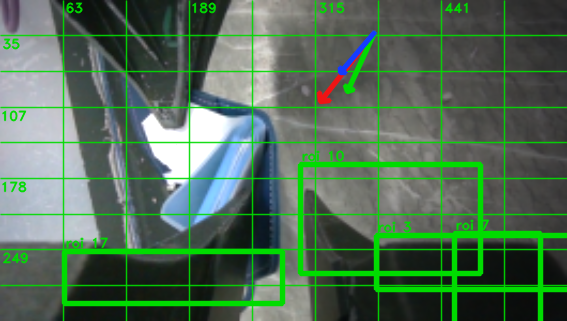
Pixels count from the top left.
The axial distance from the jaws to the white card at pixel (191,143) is 31 millimetres.
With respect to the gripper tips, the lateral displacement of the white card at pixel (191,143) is 50 millimetres left.
